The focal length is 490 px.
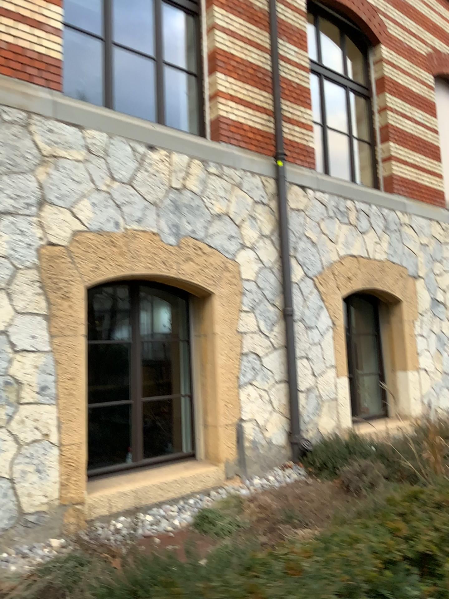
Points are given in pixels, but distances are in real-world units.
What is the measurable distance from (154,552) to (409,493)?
1.30 meters

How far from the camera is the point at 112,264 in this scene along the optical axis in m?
4.20

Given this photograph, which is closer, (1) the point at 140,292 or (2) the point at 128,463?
(2) the point at 128,463

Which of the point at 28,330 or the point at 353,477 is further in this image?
the point at 353,477

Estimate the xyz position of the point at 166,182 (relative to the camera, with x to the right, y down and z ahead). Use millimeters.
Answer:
(-542, -1041, 4660)

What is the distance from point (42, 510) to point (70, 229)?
6.99 ft

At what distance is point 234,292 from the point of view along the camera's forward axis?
4.95 meters

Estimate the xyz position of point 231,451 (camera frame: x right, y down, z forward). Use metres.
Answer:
(0.08, 1.51, 4.71)

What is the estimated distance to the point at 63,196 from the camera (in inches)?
157

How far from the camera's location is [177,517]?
381 cm

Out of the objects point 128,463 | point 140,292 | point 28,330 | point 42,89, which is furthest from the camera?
point 140,292

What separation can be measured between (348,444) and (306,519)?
131 centimetres

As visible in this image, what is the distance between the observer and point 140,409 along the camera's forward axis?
15.2 ft

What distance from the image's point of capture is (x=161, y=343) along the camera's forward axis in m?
4.92

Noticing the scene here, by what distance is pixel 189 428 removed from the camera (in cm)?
498

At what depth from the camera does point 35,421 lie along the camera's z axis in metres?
3.64

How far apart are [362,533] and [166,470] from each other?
335cm

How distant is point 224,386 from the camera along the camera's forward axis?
15.7 ft

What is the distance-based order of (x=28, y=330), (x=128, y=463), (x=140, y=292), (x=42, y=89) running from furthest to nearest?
(x=140, y=292), (x=128, y=463), (x=42, y=89), (x=28, y=330)

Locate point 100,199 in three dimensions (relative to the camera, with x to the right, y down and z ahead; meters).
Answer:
(-1.04, -0.80, 4.20)

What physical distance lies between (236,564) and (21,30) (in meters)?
4.28

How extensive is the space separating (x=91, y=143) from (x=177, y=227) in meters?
1.06
